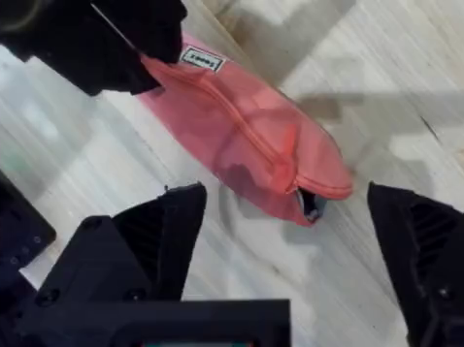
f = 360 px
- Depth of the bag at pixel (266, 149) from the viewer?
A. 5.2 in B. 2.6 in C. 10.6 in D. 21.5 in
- C.
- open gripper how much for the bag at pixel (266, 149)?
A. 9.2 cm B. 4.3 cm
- A.
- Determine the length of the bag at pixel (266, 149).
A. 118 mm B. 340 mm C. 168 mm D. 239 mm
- C.
